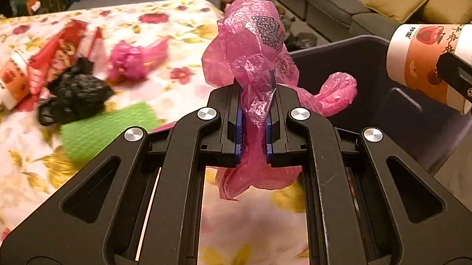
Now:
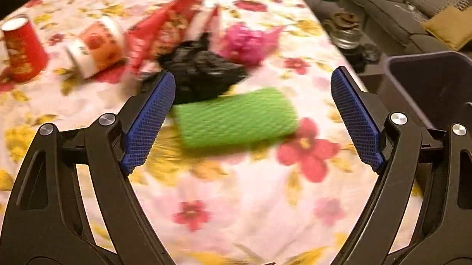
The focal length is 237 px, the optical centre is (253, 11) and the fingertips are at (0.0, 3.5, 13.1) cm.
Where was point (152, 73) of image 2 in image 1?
[48, 99]
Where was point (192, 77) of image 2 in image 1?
[69, 99]
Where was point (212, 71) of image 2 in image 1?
[79, 93]
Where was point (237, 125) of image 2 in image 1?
[104, 139]
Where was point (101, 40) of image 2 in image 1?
[13, 75]
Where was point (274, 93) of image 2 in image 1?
[145, 107]
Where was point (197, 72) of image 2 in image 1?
[71, 94]
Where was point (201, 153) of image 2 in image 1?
[83, 165]
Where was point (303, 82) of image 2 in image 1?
[184, 92]
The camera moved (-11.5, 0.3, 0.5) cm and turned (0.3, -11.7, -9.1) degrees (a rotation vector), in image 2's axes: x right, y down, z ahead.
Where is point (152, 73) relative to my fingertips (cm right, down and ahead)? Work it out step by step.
Same point in image 1: (48, 99)
Lens distortion: too large to triangulate
Estimated depth ≈ 24.5 cm
Right of the camera ≈ -11.4 cm
Down from the camera ≈ 7.0 cm
Offset = (right, down, depth) - fingertips = (-11.4, 7.0, 24.5) - (0.0, 3.5, 13.1) = (-11.4, 3.5, 11.4) cm
Between the fingers? no
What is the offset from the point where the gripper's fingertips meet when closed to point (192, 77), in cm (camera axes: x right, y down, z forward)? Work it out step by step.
Same point in image 1: (69, 99)
Lens distortion: too large to triangulate
Estimated depth ≈ 22.7 cm
Right of the camera ≈ -6.2 cm
Down from the camera ≈ 6.6 cm
Offset = (right, down, depth) - fingertips = (-6.2, 6.6, 22.7) - (0.0, 3.5, 13.1) = (-6.2, 3.1, 9.6) cm
Between the fingers? no
